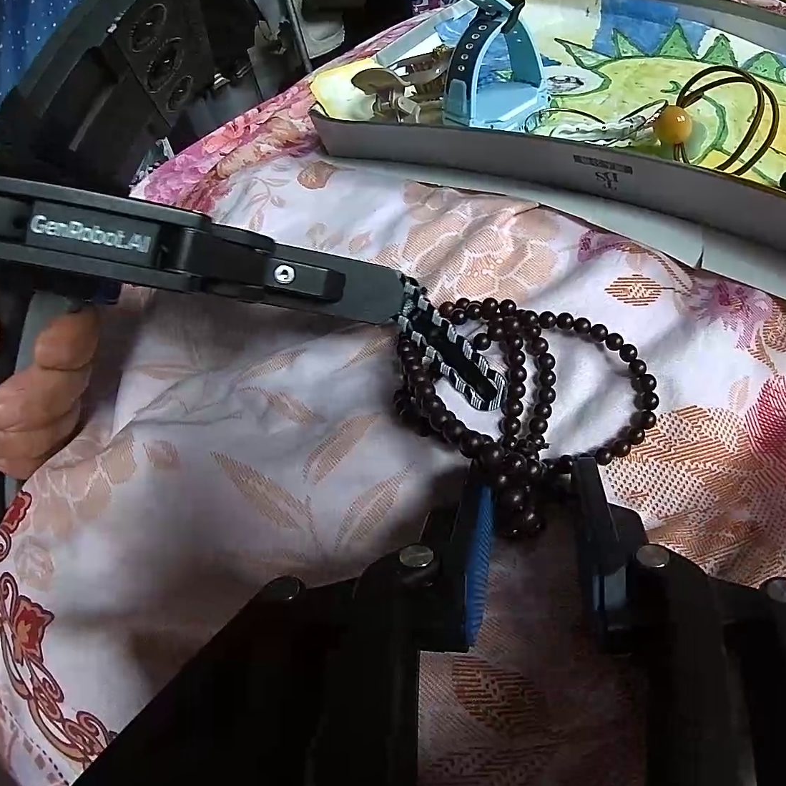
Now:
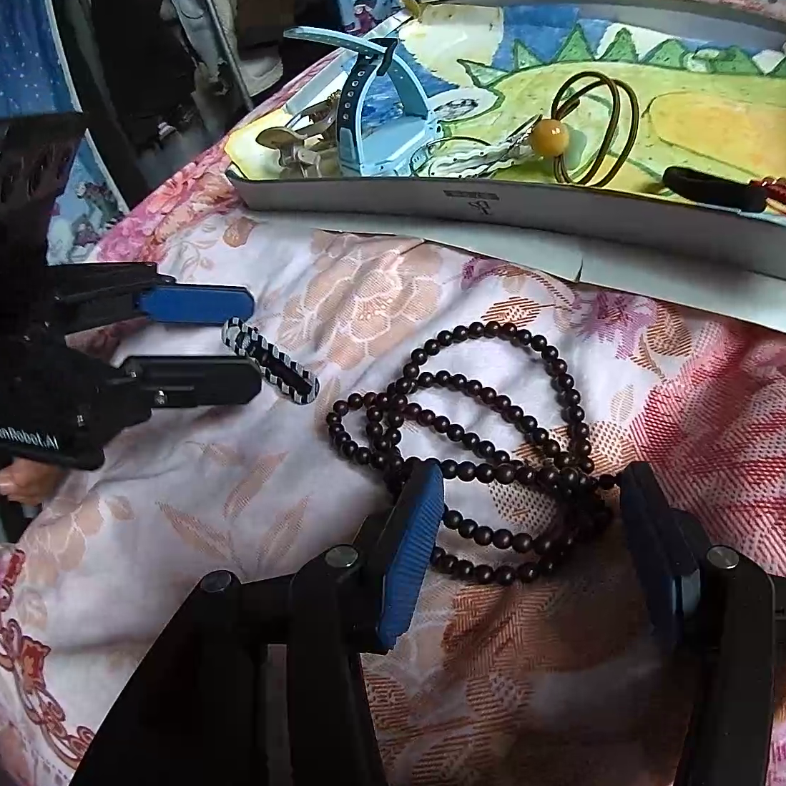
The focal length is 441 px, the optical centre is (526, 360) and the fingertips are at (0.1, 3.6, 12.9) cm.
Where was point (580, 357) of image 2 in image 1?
[704, 341]
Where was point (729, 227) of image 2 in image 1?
out of view
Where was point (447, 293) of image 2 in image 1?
[563, 262]
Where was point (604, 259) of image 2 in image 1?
[723, 249]
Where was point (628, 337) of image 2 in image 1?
[748, 329]
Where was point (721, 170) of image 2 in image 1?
out of view
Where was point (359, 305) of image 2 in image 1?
[468, 260]
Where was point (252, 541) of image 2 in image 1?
[335, 512]
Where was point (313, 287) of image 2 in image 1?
[414, 238]
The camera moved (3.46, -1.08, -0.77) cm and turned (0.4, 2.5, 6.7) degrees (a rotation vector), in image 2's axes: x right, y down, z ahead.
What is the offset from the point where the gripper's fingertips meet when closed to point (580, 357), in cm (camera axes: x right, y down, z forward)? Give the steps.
Match in image 1: (704, 341)
Lens distortion: too large to triangulate
Depth by eye ~ 15.3 cm
Right of the camera = (x - centre x) * depth / focal length = (580 - 526) * 15.3 / 441 = 1.9 cm
Down from the camera = (y - centre y) * depth / focal length = (357 - 360) * 15.3 / 441 = -0.1 cm
Offset = (right, down, depth) - fingertips = (1.9, -0.1, 15.3) - (0.1, 3.6, 12.9) = (1.8, -3.7, 2.4) cm
Would closing now pinch that exact spot? no
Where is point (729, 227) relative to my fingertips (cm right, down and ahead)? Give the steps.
Match in image 1: out of view, so can't triangulate
Depth by eye ~ 13.2 cm
Right of the camera ~ 6.8 cm
Down from the camera ~ -4.5 cm
Offset = (right, down, depth) - fingertips = (6.8, -4.5, 13.2) - (0.1, 3.6, 12.9) = (6.7, -8.1, 0.3) cm
Would closing now pinch that exact spot? no
